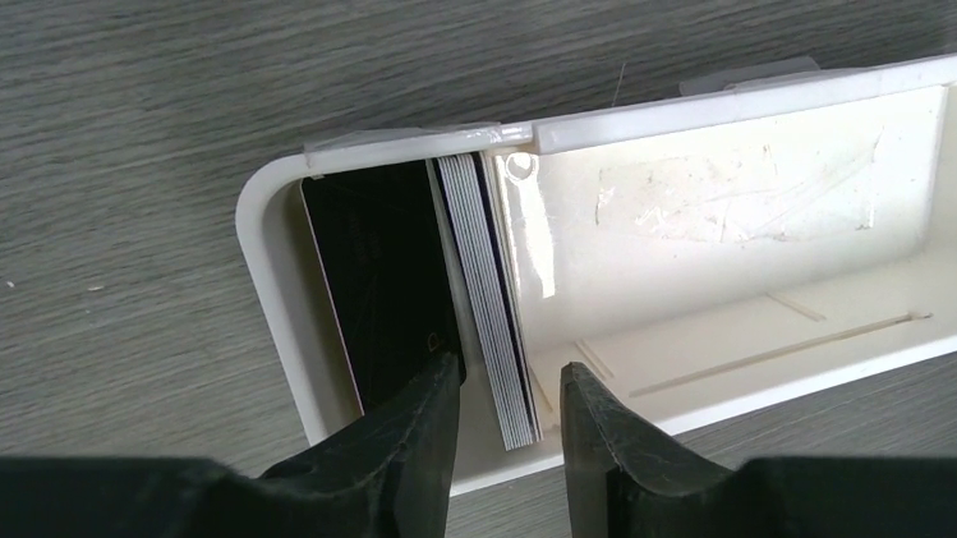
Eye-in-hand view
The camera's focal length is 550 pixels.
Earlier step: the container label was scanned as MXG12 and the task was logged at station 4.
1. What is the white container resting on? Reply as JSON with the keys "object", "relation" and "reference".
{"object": "white container", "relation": "on", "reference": "grey wood-grain surface"}
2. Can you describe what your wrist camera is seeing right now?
A dark two-fingered gripper is over a white plastic container holding a black card-like piece and a stack of thin, flat cards, on a grey wood-grain surface.
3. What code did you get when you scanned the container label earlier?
The scanned label code was MXG12.
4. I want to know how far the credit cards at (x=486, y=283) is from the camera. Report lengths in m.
0.144
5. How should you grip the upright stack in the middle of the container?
Pinch it gently by its flat faces.
